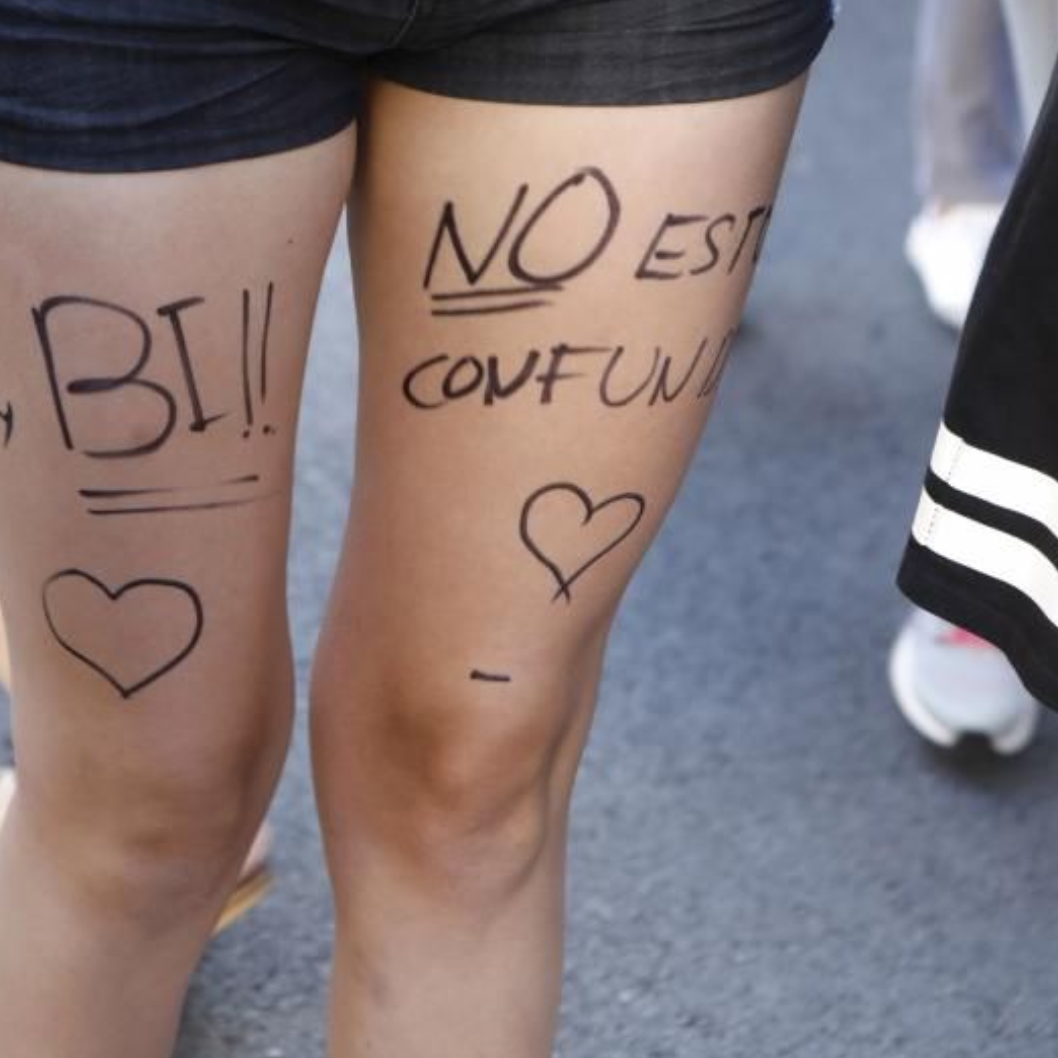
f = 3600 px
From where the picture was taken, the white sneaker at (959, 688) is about 2.4 meters away.
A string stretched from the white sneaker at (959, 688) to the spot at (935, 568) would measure 0.8 meters.
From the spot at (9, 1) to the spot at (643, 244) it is 0.3 meters.
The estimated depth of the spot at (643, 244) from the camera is 1.6 meters.
